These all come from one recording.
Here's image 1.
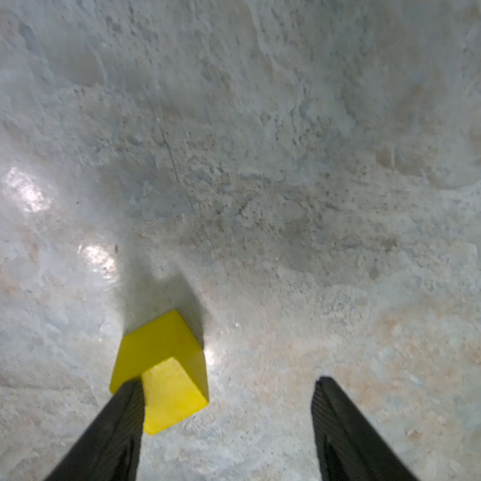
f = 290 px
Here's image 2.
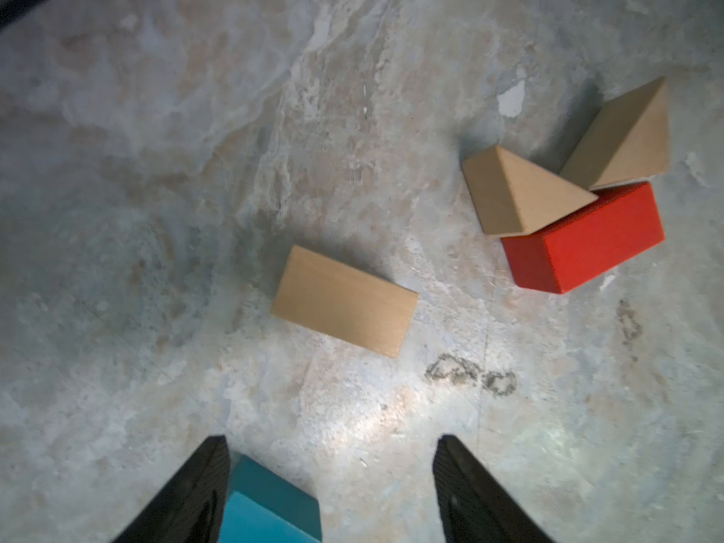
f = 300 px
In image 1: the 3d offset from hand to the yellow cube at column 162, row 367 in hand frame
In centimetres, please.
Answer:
It's 2.0 cm to the left, 0.9 cm up and 0.1 cm forward.
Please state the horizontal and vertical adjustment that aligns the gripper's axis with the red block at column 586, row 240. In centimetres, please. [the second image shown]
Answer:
Correction is 12.1 cm to the right and 3.8 cm up.
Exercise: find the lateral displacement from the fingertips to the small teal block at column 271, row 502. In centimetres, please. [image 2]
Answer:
Probably 2.7 cm to the left.
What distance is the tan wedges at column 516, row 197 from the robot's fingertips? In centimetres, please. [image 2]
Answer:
Looks like 12.6 cm.
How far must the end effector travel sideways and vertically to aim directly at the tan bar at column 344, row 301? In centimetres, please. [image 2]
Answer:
Just 0.6 cm to the right and 2.1 cm up.
